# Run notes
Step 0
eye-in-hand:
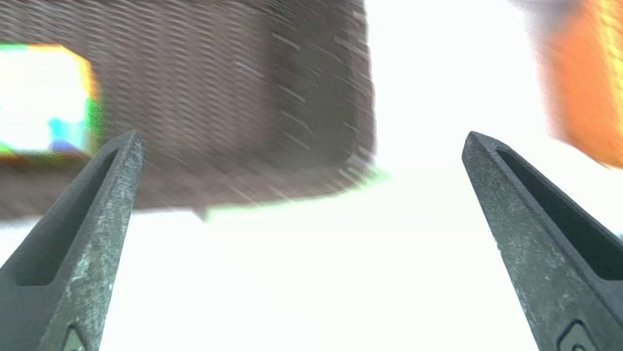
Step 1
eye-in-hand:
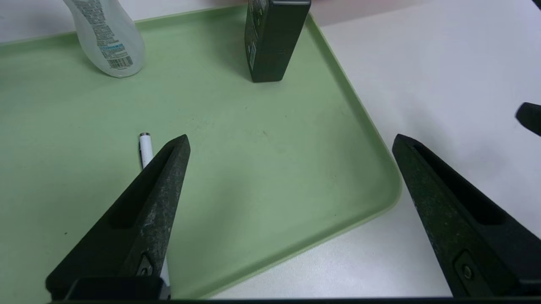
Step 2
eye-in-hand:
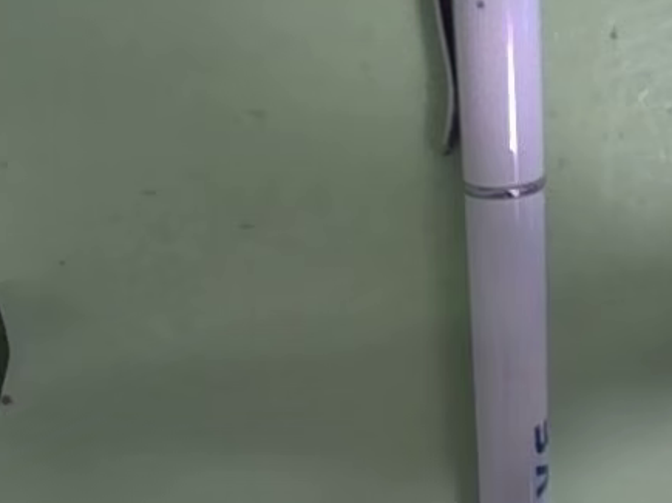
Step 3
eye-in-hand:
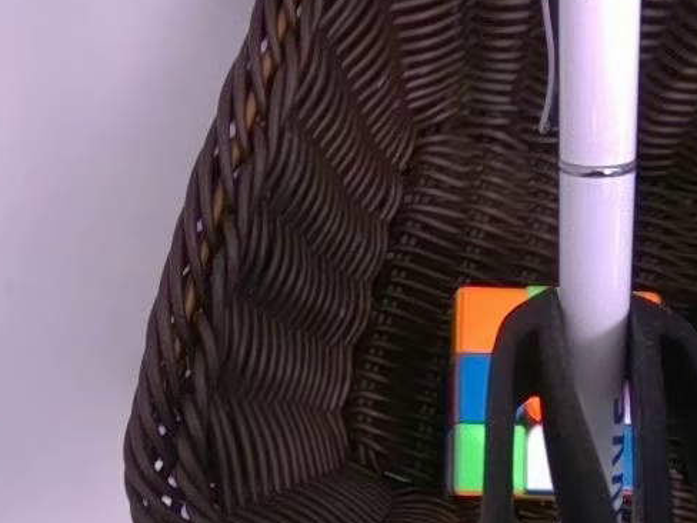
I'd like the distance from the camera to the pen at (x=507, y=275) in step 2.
12.3 centimeters

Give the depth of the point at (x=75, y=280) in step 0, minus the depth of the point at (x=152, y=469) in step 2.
-6.3 centimeters

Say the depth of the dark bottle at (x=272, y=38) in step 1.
22.8 centimeters

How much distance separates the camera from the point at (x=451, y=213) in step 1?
8.2 centimeters

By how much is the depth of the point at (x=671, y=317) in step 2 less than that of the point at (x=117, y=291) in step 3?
20.3 centimeters

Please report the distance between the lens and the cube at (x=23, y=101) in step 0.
23.3 centimeters

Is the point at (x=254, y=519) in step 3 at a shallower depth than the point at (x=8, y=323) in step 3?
Yep

